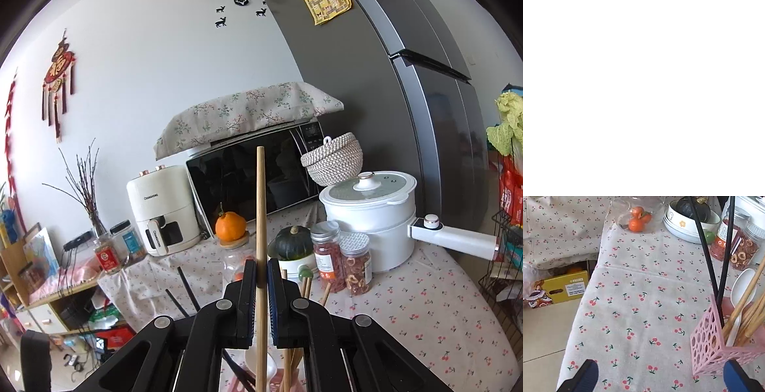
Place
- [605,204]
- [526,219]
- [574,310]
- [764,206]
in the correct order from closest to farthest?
[764,206], [526,219], [605,204], [574,310]

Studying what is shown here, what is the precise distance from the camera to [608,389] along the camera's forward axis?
0.204 metres

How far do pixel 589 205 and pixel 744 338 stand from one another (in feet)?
1.854

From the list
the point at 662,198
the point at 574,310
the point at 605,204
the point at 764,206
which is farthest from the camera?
the point at 574,310

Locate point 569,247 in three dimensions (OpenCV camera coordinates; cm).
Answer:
(-25.8, -16.6, 55.1)

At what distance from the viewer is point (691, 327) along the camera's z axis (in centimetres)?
28.5

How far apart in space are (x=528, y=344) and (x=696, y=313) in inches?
22.96

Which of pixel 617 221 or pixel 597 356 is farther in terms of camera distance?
pixel 617 221

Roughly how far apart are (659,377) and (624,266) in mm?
229

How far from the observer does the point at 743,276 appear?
186 mm

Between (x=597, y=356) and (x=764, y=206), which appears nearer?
(x=597, y=356)

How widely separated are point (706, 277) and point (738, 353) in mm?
238

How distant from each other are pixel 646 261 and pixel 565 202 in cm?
34.9

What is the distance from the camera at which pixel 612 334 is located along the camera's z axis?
26.1 centimetres

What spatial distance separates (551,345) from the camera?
0.539 m

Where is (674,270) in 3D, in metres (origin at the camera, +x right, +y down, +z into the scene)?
(0.066, -0.051, 0.371)

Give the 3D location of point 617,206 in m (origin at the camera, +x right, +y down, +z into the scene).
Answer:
(-0.071, -0.225, 0.404)

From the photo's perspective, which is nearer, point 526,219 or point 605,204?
point 526,219

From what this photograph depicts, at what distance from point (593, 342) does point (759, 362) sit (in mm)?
288

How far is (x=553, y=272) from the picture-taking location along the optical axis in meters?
0.576

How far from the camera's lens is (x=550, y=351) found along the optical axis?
52.5cm

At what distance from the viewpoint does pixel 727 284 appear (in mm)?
368

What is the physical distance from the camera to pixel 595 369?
4.00 inches
